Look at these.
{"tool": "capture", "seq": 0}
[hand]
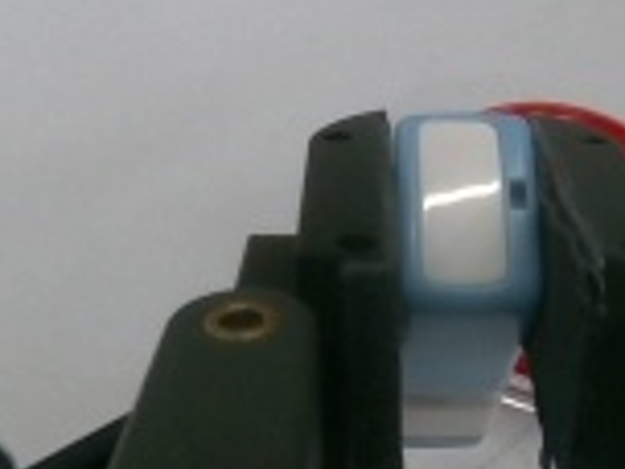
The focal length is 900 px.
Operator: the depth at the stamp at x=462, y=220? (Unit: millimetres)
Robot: 102 mm.
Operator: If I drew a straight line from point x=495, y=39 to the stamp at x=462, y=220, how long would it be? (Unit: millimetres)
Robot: 162 mm.
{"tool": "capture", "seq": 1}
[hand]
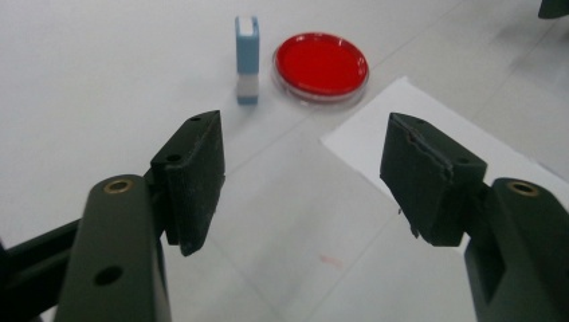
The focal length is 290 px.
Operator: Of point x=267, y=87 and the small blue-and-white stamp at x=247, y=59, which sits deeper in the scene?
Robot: Point x=267, y=87.
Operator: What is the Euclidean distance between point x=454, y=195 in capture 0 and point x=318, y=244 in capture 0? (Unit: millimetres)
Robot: 22 mm.
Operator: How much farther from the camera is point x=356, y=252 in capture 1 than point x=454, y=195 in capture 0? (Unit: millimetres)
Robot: 66 mm.
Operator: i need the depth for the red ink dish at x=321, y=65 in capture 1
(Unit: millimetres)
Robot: 237 mm.
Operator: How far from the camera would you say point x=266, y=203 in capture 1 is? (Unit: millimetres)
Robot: 180 mm.
